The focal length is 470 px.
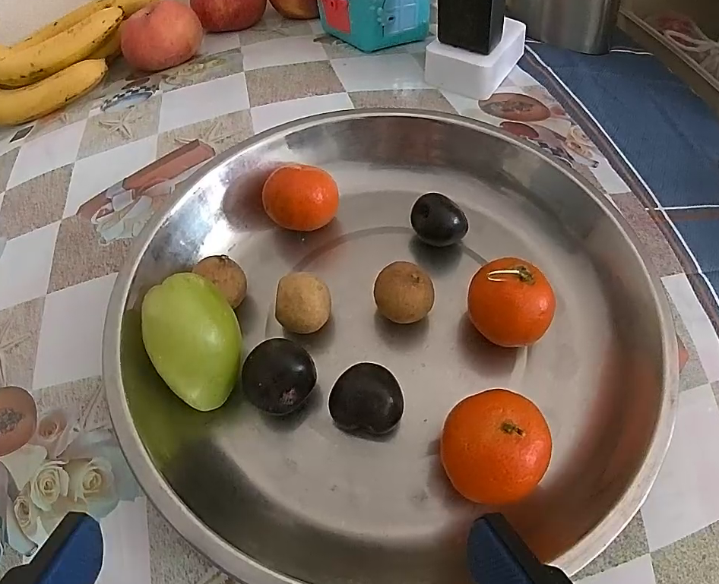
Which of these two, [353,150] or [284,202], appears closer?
[284,202]

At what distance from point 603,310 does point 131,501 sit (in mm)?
220

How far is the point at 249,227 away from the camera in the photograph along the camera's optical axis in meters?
0.230

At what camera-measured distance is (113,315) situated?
170 mm

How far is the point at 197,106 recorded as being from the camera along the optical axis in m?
0.310

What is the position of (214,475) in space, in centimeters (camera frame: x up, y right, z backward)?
(-6.6, -5.2, -15.4)

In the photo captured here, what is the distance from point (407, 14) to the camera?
1.078 feet

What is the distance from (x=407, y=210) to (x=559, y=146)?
0.126 m

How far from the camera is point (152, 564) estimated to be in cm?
14.2

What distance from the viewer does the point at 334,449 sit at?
0.169m

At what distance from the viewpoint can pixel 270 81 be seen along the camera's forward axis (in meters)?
0.322

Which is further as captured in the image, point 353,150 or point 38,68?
point 38,68

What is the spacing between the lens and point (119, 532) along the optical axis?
0.148 m

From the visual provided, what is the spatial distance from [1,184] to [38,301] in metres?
0.156

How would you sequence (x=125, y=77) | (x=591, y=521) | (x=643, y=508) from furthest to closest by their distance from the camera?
(x=125, y=77) > (x=643, y=508) > (x=591, y=521)

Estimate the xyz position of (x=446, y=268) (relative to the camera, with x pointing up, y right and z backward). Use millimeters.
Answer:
(12, 41, -218)

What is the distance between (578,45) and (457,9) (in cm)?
18.3

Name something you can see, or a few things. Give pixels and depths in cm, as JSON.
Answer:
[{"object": "steel tray", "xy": [619, 233], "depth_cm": 19.1}]
